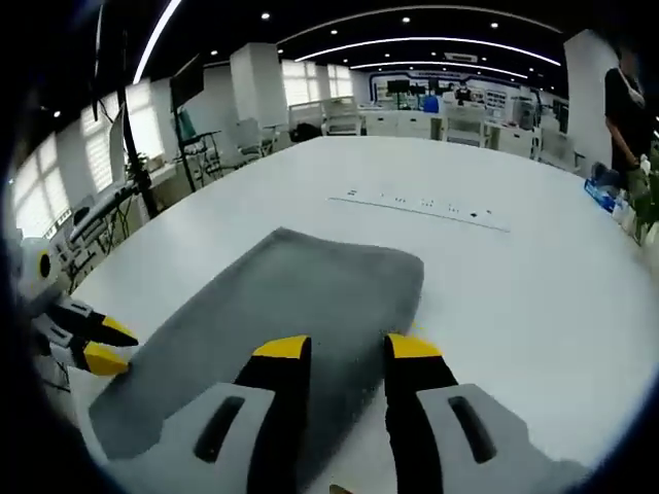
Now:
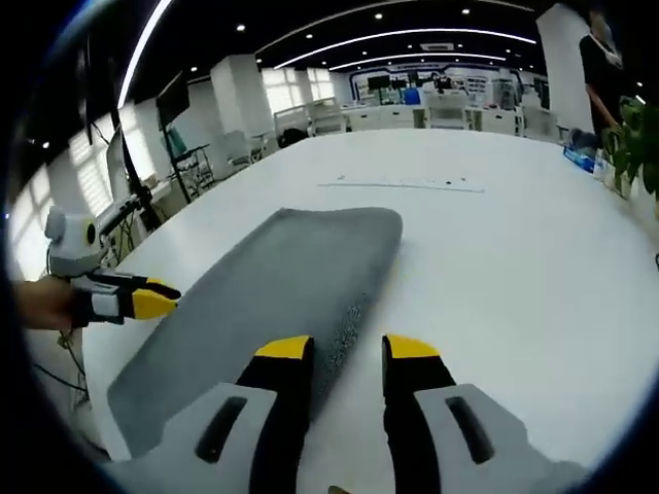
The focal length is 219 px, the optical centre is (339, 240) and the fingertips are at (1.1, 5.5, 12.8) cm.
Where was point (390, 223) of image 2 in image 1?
[410, 274]
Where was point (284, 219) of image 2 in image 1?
[284, 242]
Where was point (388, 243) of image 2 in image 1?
[407, 298]
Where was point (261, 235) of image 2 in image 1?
[258, 256]
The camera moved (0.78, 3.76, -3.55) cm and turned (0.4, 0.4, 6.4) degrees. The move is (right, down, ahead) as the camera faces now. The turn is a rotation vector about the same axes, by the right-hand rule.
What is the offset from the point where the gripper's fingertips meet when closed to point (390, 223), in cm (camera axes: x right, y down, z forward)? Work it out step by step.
Same point in image 1: (410, 274)
Lens distortion: small
Without the rotation = (410, 274) rotated by (-0.4, -0.4, -6.4) degrees = (412, 267)
Shift in y = 267 - 223 = 44 px
Pixels from centre = 267 - 240 = 27 px
Depth = (focal length * move down - pixels from centre * move ahead) / shift = (219 * 3.76 - 27 * (-3.55)) / 44 = (823.44 - (-95.85)) / 44 = 919.29 / 44 = 20.9 cm
Right of the camera = (x - centre x) * depth / focal length = (390 - 339) * 20.9 / 219 = 4.9 cm
Down from the camera = (y - centre y) * depth / focal length = (223 - 240) * 20.9 / 219 = -1.6 cm
Offset = (right, down, depth) - fingertips = (4.9, -1.6, 20.9) - (1.1, 5.5, 12.8) = (3.8, -7.1, 8.1) cm
Between the fingers? no
